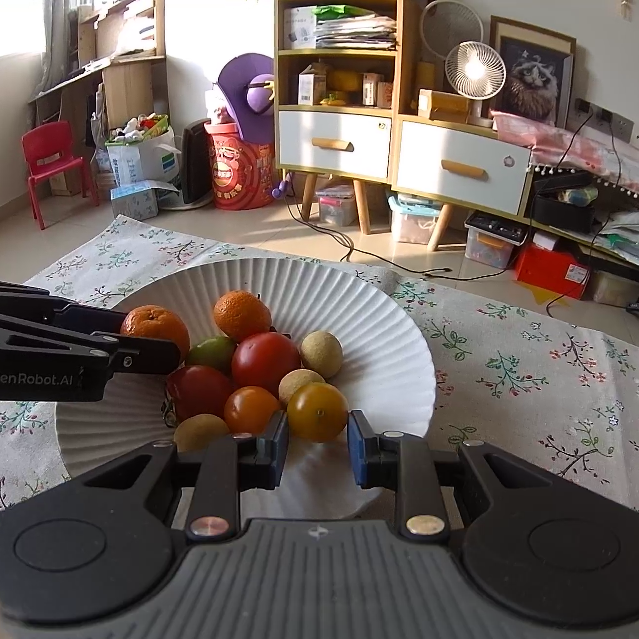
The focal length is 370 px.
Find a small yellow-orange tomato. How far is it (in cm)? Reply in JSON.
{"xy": [317, 411], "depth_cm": 14.4}
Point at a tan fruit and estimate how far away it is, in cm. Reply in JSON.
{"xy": [199, 430], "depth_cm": 15.8}
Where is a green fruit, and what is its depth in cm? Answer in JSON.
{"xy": [212, 352], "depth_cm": 20.7}
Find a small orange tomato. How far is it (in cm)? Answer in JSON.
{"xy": [251, 408], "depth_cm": 17.1}
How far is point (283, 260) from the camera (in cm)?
26.8
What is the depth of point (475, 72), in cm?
77.1
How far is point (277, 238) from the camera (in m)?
1.124
